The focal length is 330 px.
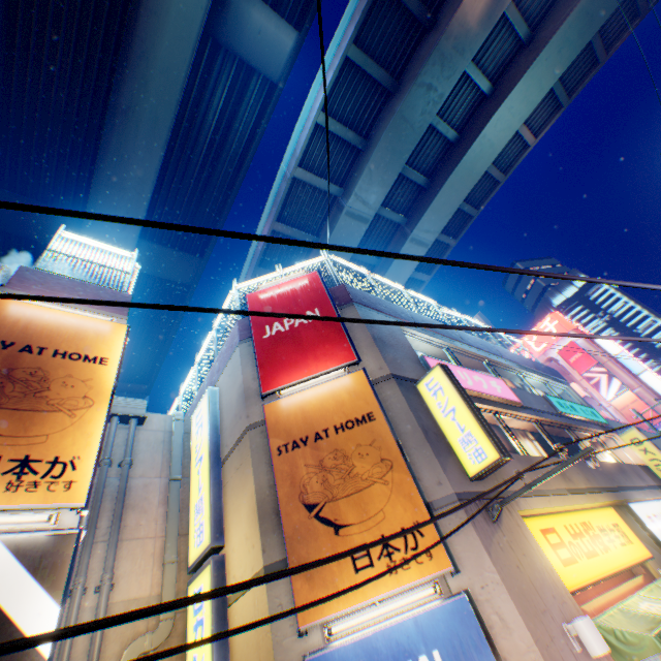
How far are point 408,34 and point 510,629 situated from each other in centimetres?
2289

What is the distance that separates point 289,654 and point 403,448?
150 inches

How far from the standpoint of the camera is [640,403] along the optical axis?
4000 cm

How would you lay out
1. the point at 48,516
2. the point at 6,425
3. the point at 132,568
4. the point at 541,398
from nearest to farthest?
1. the point at 48,516
2. the point at 6,425
3. the point at 132,568
4. the point at 541,398

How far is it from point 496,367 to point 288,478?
11.6 meters

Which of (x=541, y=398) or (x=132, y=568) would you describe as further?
(x=541, y=398)

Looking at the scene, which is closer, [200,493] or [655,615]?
[655,615]

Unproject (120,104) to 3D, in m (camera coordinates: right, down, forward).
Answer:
(-9.68, -10.40, 15.23)

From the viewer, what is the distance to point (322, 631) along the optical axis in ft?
17.7

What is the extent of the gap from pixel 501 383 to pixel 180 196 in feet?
65.5

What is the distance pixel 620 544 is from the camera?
8.52 metres

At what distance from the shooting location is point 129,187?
17.5 m

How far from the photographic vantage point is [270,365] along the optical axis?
9.02m

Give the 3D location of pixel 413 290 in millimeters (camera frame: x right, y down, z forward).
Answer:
(7307, -3495, 29047)

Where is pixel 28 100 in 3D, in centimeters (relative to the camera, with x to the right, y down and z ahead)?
(-1406, -1070, 1538)

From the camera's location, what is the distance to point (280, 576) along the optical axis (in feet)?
6.31

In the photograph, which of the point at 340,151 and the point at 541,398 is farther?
the point at 340,151

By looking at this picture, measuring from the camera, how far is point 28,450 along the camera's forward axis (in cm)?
525

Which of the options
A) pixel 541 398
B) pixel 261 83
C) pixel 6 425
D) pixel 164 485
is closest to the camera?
pixel 6 425

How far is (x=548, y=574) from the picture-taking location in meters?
5.98

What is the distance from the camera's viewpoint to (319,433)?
24.2ft

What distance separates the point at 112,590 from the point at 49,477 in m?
4.15

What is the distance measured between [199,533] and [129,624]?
201cm
